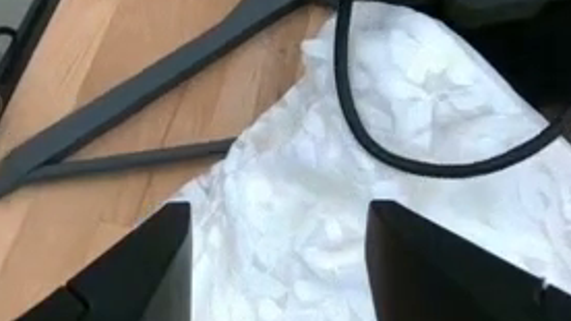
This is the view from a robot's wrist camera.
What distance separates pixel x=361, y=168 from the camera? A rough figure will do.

around 12 in

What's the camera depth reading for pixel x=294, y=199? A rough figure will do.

around 13 in

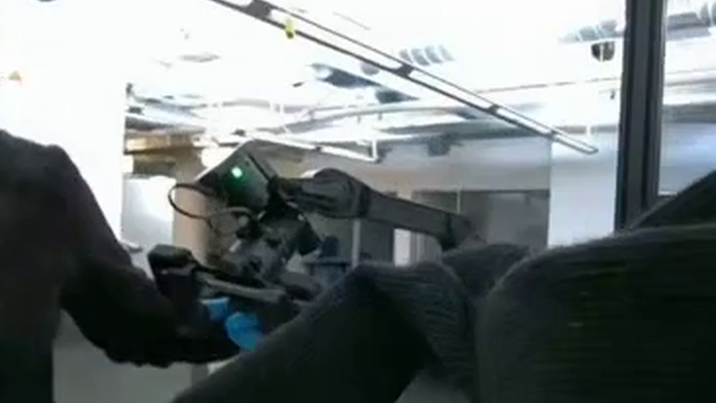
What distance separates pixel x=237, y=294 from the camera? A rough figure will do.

around 26 in

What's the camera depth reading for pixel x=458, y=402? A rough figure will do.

around 3 in

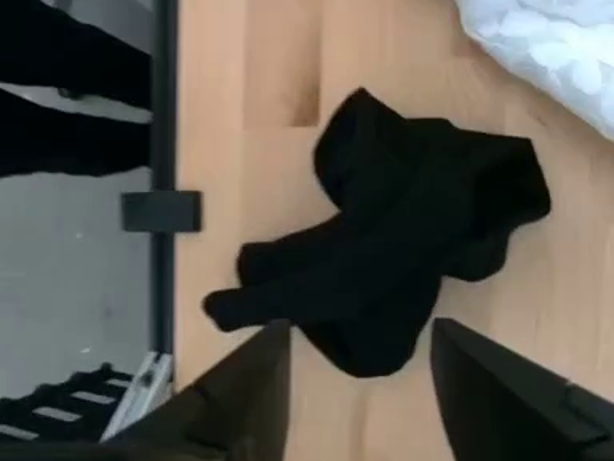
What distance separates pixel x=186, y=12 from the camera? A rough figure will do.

around 12 in

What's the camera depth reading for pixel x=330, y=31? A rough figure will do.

around 11 in

